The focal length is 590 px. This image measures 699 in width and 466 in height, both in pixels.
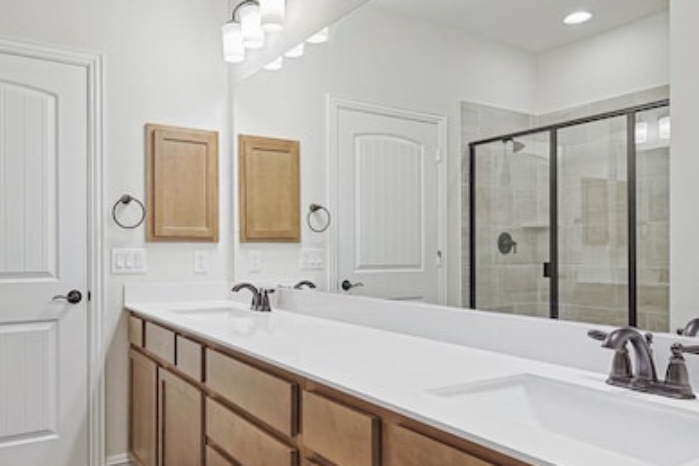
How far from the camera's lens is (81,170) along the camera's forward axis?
260 cm

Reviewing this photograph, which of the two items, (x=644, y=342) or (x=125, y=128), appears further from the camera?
(x=125, y=128)

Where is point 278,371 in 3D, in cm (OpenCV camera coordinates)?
(-18, 34, 142)

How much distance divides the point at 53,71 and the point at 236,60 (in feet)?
2.74

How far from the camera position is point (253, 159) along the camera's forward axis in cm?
276

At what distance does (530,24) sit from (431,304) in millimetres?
833

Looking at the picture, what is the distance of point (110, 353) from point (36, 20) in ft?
5.06

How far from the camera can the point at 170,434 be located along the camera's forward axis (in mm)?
2128

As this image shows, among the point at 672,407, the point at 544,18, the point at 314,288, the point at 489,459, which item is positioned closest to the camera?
the point at 489,459

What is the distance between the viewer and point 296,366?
1.33 m

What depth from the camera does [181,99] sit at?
2.89 m

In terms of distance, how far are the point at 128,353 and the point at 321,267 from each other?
108cm

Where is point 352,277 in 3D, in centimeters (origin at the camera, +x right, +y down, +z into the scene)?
(0, 17, 222)

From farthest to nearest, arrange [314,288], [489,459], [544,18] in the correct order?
[314,288] → [544,18] → [489,459]

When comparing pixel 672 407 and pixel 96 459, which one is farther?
pixel 96 459

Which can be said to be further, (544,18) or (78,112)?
(78,112)

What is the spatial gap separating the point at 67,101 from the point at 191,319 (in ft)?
3.94

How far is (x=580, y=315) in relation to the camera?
1425 millimetres

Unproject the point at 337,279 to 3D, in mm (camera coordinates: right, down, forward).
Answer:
(-51, 185, 2299)

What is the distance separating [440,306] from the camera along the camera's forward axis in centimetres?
182

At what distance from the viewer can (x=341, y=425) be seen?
1.19 m

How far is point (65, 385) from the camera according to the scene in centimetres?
253

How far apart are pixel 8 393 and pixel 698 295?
2519 millimetres
